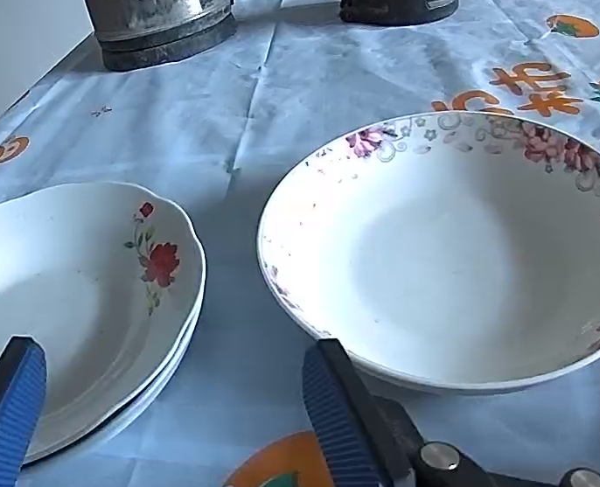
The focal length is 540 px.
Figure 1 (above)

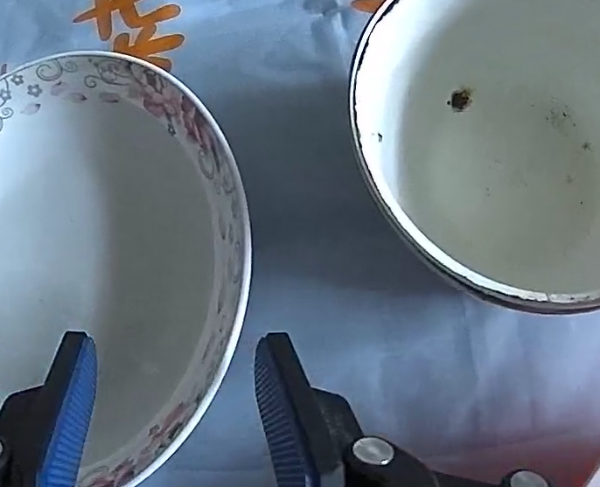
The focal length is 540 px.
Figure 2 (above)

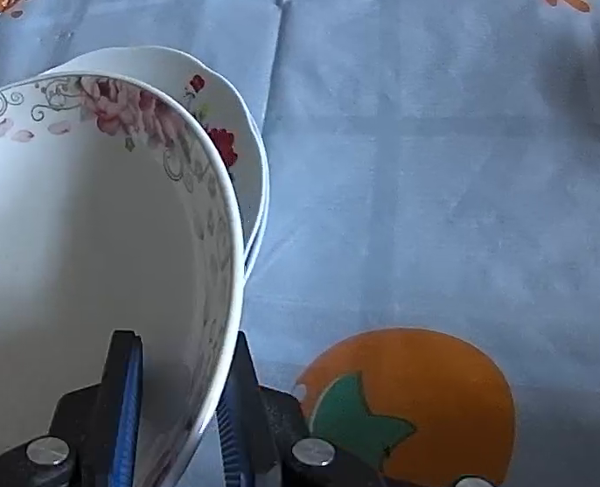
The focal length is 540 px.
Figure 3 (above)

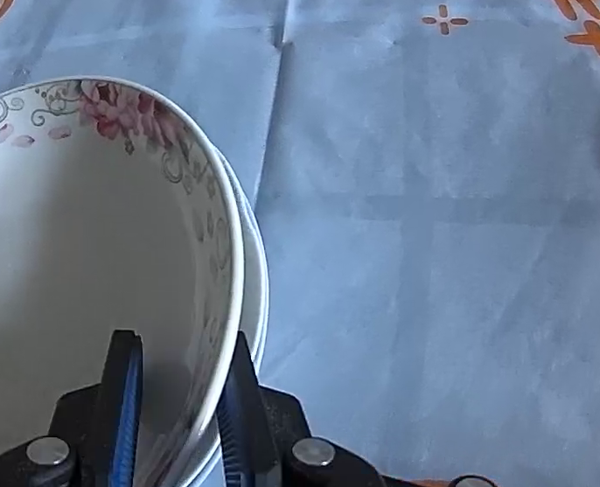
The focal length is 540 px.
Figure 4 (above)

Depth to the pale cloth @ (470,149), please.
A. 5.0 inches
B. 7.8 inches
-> B
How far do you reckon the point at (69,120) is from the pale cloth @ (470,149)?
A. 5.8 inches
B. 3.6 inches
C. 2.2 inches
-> A
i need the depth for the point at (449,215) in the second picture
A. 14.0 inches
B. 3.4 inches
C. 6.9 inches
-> C
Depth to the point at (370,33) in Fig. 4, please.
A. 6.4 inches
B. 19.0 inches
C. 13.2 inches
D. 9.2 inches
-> D
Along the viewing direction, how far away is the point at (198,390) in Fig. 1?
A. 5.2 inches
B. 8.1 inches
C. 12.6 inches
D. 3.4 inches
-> B
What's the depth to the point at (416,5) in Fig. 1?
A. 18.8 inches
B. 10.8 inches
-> A
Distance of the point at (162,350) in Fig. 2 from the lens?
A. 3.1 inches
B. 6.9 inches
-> B
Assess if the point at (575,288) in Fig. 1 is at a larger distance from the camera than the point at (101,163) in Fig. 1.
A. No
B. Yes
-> A
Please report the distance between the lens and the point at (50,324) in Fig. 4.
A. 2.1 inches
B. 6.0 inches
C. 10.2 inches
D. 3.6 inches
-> B
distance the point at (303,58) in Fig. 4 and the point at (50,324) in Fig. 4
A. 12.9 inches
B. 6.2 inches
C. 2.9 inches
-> B
